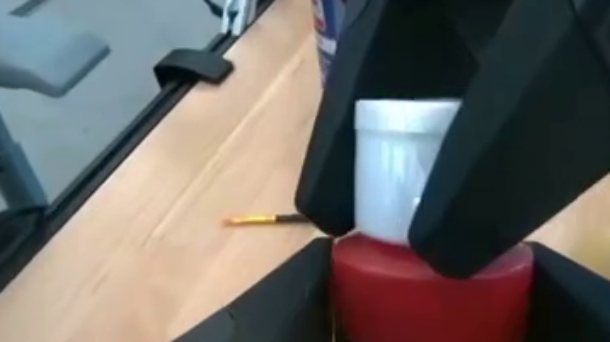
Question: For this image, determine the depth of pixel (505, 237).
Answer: Looks like 7.4 centimetres.

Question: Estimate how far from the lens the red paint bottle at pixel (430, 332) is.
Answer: Close to 8.1 centimetres.

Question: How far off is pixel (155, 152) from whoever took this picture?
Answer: Around 39.9 centimetres.

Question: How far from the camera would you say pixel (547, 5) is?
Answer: The depth is 6.9 centimetres.

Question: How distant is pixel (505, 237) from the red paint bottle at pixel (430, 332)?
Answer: approx 1.9 centimetres

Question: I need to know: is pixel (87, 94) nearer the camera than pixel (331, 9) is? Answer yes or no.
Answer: No.

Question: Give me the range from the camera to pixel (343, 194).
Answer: It's about 9.6 centimetres away.

